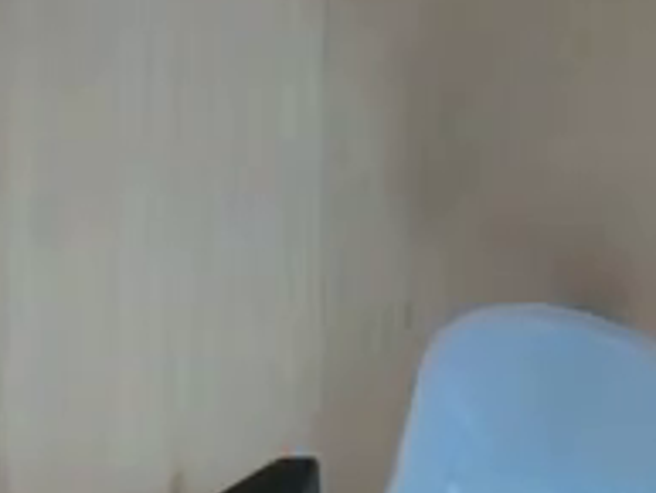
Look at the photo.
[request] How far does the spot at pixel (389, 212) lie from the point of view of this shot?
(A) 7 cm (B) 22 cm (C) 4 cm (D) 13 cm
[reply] (D) 13 cm
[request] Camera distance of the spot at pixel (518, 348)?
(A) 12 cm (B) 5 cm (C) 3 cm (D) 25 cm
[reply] (A) 12 cm
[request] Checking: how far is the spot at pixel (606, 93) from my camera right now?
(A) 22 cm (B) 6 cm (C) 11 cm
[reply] (C) 11 cm
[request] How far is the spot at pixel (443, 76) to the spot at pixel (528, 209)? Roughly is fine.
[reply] 2 cm
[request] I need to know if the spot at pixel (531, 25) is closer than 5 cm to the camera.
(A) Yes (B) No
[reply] (B) No
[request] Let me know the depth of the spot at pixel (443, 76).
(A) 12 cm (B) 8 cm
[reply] (A) 12 cm
